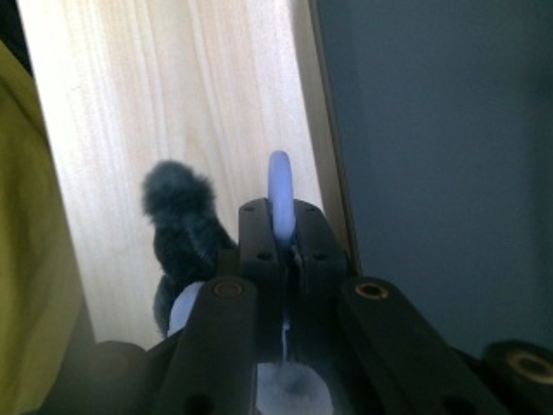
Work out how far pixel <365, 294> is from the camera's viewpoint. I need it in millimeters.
~73 mm
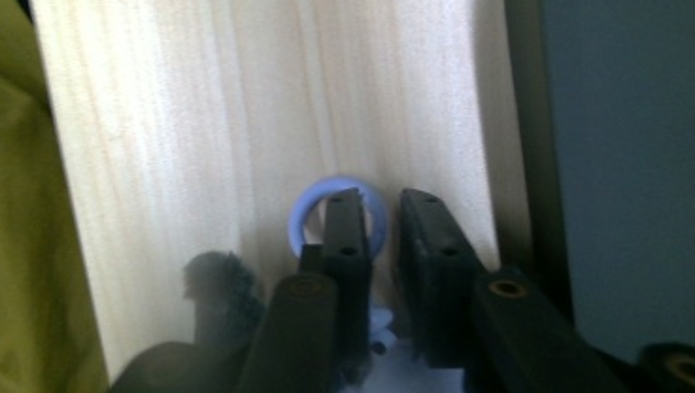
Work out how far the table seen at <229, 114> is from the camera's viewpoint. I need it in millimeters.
~120 mm
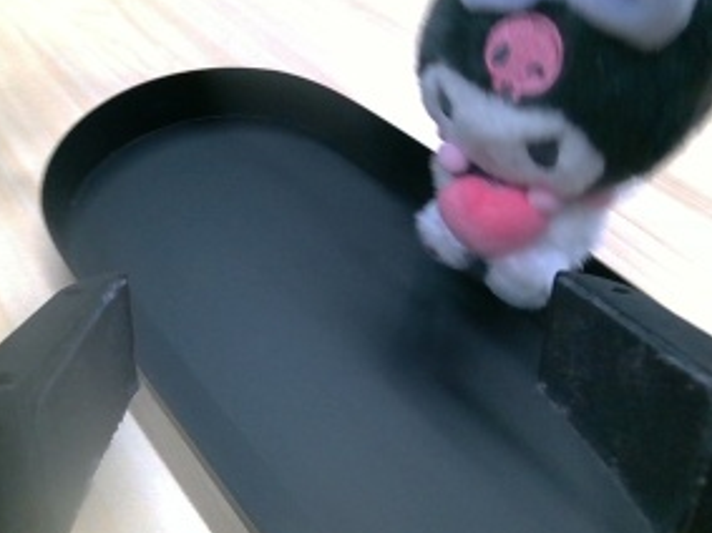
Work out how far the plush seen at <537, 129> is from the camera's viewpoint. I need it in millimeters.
~154 mm
